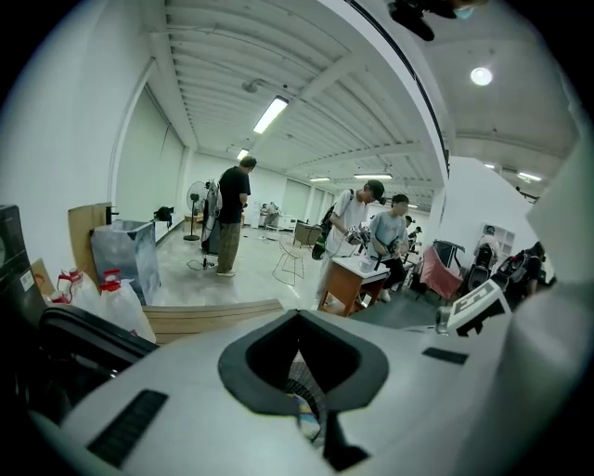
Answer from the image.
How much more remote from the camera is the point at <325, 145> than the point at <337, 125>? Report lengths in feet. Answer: 3.4
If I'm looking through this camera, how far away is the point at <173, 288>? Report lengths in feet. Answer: 4.6
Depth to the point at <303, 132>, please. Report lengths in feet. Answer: 9.2
